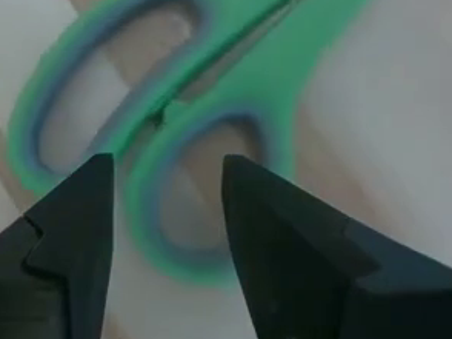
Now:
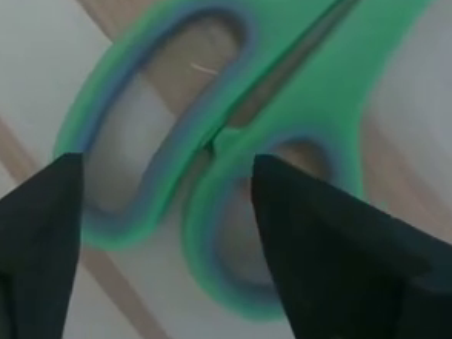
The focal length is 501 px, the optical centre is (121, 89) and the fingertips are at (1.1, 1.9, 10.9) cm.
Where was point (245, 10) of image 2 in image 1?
out of view
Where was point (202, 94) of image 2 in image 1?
[154, 69]
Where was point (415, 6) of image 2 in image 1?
[349, 11]
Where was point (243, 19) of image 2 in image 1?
[200, 4]
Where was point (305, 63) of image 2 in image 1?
[250, 49]
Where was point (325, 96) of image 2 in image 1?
[265, 80]
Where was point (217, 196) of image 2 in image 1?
[159, 162]
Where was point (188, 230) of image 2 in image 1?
[129, 192]
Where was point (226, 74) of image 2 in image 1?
[179, 53]
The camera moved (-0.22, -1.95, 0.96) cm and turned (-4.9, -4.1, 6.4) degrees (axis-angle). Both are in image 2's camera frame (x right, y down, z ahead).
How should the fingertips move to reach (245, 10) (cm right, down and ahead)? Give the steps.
Same point in image 1: out of view, so can't triangulate
Depth ~ 11.7 cm
Right of the camera = (x - centre x) * depth / focal length = (245 - 121) * 11.7 / 501 = 2.9 cm
Down from the camera = (y - centre y) * depth / focal length = (10 - 89) * 11.7 / 501 = -1.8 cm
From the fingertips = (right, down, depth) - fingertips = (2.9, -1.8, 11.7) - (1.1, 1.9, 10.9) = (1.8, -3.7, 0.8) cm
Between the fingers? no
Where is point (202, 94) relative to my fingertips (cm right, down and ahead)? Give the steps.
Same point in image 1: (154, 69)
Lens distortion: small
Without the rotation = (154, 69) rotated by (4.9, 4.1, -6.4) degrees = (186, 20)
Shift in y = 20 - 94 = -74 px
Pixels from centre = 20 - 89 = -69 px
Depth = (focal length * move down - pixels from centre * move ahead) / shift = (501 * (-1.95) - (-69) * 0.96) / (-74) = (-976.95 - (-66.24)) / (-74) = -910.71 / (-74) = 12.3 cm
Right of the camera = (x - centre x) * depth / focal length = (202 - 121) * 12.3 / 501 = 2.0 cm
Down from the camera = (y - centre y) * depth / focal length = (94 - 89) * 12.3 / 501 = 0.1 cm
From the fingertips = (right, down, depth) - fingertips = (2.0, 0.1, 12.3) - (1.1, 1.9, 10.9) = (0.9, -1.8, 1.4) cm
Between the fingers? no
